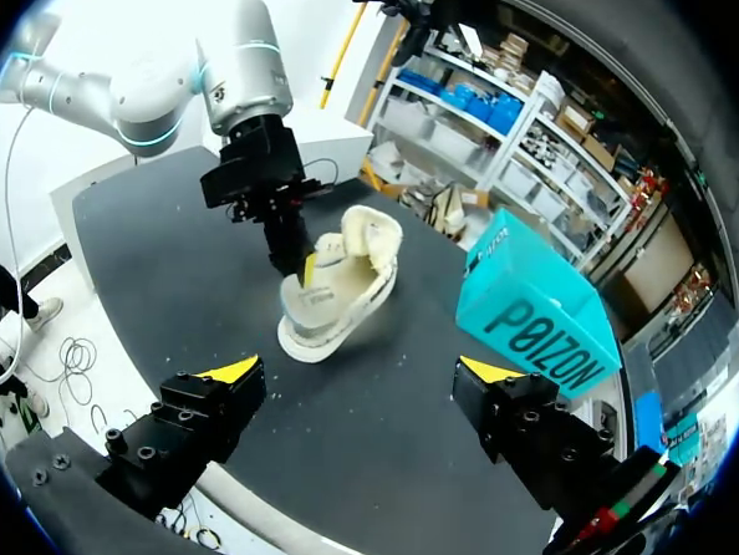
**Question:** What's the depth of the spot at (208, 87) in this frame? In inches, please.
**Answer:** 7.1 inches

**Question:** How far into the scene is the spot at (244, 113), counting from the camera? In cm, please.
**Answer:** 20.0 centimetres

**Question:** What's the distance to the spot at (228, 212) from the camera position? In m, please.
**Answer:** 0.439 metres

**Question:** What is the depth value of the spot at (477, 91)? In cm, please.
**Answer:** 177.5 centimetres

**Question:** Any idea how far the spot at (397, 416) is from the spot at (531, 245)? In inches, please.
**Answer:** 21.1 inches

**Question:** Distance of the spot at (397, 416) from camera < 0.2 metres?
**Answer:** no

